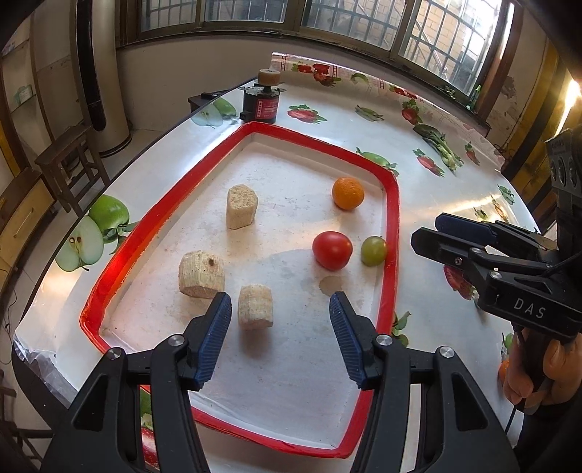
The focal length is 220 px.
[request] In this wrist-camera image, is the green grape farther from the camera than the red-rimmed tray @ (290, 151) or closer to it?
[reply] closer
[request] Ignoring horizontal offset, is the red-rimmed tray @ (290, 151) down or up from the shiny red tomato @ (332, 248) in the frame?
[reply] up
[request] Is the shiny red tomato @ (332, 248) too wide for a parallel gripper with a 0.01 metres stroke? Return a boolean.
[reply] True
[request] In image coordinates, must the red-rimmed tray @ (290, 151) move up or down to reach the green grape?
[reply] down
